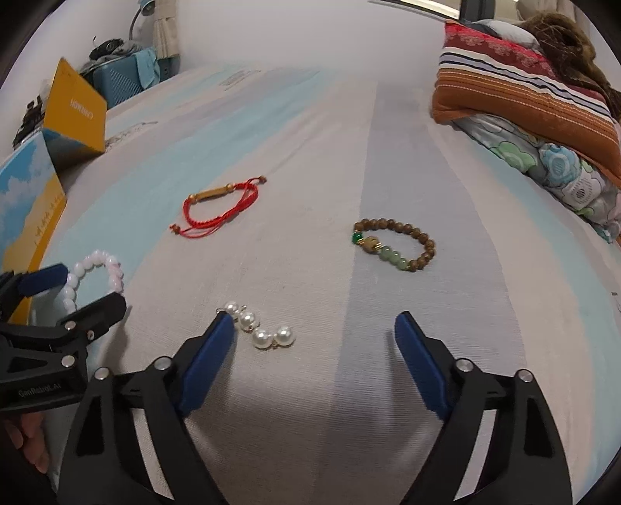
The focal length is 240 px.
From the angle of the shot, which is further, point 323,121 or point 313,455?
point 323,121

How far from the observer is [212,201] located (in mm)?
196

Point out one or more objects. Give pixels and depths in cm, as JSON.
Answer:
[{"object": "pearls", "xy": [257, 330], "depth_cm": 12.2}, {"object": "bed", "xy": [310, 407], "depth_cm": 10.1}]

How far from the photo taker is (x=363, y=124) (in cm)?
42.5

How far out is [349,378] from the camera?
0.371ft

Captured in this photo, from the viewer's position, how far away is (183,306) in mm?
129

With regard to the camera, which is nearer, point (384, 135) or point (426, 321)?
point (426, 321)

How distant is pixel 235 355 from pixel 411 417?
10.2 centimetres

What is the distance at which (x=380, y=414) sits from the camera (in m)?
0.101

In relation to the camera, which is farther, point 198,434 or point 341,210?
point 341,210

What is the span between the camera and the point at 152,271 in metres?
0.141

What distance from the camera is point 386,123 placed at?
46.0 centimetres

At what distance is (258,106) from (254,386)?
0.550 metres

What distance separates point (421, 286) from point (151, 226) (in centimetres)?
22.3

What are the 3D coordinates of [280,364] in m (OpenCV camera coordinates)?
(-0.019, 0.058, 0.115)

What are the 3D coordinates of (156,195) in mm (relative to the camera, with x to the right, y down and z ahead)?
(-165, -60, 200)

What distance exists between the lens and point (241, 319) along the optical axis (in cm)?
12.5

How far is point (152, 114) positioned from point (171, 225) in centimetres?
59.4
